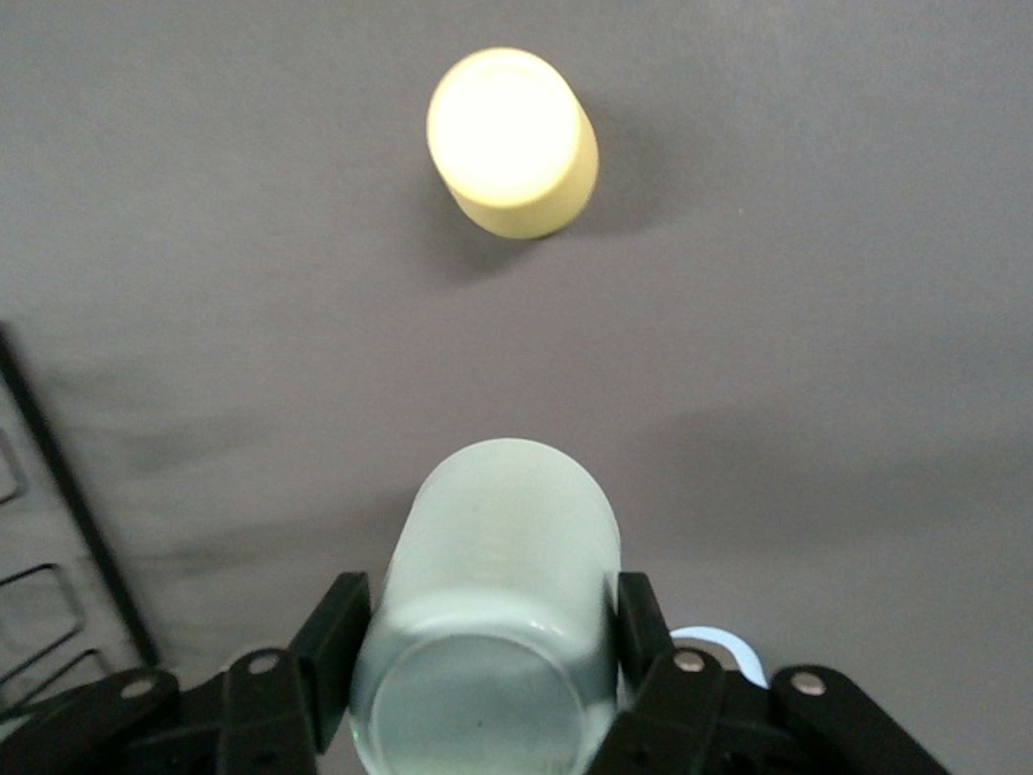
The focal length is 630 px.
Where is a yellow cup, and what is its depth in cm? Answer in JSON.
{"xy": [512, 142], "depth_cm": 22.9}
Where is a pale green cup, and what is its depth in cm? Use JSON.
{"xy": [493, 548], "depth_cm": 14.0}
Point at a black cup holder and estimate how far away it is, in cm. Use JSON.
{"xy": [76, 502], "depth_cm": 36.2}
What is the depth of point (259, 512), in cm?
36.0
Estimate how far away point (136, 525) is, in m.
0.366
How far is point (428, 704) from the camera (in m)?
0.124
